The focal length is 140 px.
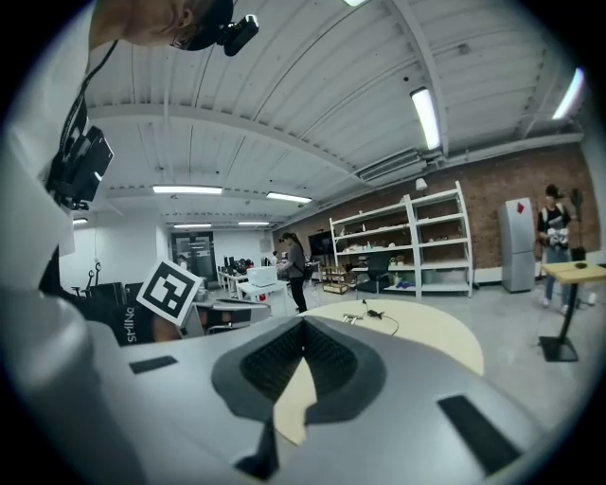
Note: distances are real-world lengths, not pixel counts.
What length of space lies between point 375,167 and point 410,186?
988 mm

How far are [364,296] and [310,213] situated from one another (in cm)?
330.2

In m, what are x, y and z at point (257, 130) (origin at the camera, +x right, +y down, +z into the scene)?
(-0.583, -1.392, 1.421)

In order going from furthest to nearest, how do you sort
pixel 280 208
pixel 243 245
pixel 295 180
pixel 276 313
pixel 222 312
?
pixel 243 245 → pixel 280 208 → pixel 295 180 → pixel 276 313 → pixel 222 312

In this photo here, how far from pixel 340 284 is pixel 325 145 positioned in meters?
3.096

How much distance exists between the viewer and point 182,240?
475.8cm

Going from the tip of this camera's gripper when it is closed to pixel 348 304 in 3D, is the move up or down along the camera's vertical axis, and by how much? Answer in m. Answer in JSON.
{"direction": "down", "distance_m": 0.390}

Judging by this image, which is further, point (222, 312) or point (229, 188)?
point (229, 188)

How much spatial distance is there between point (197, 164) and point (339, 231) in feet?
12.236

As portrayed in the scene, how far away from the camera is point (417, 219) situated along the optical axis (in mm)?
2607

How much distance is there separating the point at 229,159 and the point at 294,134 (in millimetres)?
1161

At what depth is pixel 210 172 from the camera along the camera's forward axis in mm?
2229

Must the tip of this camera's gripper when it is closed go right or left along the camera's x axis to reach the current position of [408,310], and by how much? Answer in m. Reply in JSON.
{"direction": "right", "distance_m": 0.634}

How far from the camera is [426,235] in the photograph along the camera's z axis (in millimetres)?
2504

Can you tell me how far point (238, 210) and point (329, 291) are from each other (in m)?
3.877

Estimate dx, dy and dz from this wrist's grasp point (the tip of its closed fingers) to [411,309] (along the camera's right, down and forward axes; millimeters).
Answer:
(656, 344, 601)

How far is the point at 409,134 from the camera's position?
169.7 cm

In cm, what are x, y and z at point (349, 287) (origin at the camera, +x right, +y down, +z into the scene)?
(119.7, 115.2, 362.3)

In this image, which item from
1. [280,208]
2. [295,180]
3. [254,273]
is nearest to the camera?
[254,273]

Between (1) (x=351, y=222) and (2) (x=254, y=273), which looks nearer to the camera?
(2) (x=254, y=273)

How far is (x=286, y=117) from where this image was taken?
1.436m

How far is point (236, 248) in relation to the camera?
556.8cm

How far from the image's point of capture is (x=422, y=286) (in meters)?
2.222

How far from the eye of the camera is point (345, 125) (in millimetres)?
1627

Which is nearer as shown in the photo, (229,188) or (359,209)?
(229,188)

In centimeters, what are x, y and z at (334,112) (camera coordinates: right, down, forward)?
(37.5, -166.2, 139.7)

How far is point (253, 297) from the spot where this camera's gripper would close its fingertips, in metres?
1.876
